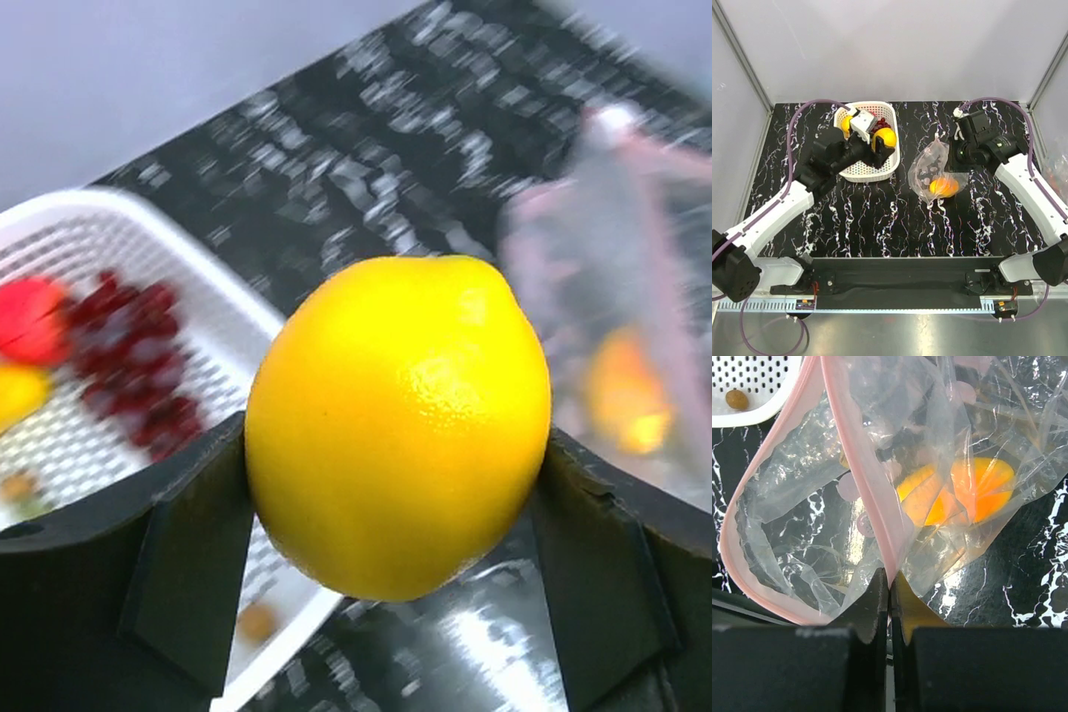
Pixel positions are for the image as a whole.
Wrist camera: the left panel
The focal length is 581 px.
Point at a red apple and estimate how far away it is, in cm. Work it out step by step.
Location: (24, 316)
Edge pixels: (18, 362), (23, 277)
Apparent size = √((23 - 18)² + (362 - 277)²) = 85 px
True size ≈ 6.3 cm
Depth = focal length × true size / apparent size = 581 × 6.3 / 85 = 43.1 cm
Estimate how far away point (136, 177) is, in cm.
54.6
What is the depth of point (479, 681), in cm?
36.2
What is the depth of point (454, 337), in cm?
10.8
